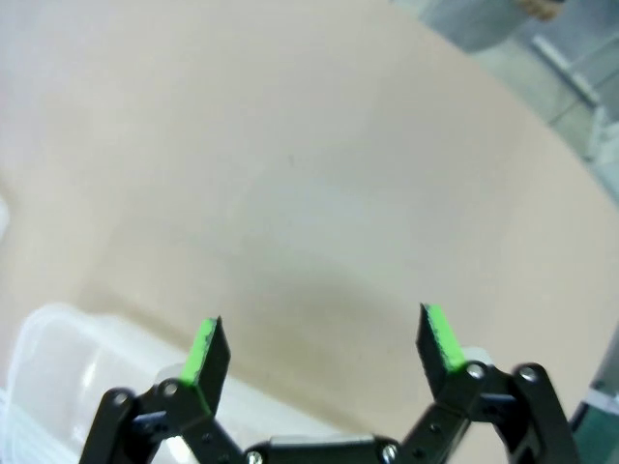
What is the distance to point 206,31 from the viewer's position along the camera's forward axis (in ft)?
0.974

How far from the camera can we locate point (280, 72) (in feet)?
0.991

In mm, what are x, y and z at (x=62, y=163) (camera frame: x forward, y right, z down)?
(282, -243, -74)

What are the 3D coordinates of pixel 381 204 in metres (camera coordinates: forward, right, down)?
(0.307, 0.064, -0.031)

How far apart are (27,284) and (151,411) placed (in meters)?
0.307

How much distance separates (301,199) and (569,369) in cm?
37.8

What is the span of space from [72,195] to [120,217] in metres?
0.061

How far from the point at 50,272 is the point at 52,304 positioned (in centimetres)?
3.3

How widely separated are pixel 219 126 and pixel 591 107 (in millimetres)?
1927

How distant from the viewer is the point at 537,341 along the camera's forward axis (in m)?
0.321

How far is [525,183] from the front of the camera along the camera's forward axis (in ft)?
1.059

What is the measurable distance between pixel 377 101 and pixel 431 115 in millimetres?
56

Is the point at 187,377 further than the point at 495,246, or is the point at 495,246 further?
the point at 495,246

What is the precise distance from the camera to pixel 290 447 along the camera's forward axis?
74 millimetres

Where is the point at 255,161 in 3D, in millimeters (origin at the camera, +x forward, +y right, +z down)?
(298, -46, -67)

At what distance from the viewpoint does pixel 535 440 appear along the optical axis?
6.7 centimetres

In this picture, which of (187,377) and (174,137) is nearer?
(187,377)

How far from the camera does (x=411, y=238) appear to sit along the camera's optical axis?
0.308 meters

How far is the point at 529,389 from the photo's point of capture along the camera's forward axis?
81 millimetres

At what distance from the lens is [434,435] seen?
74 millimetres

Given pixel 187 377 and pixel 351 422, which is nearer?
pixel 187 377
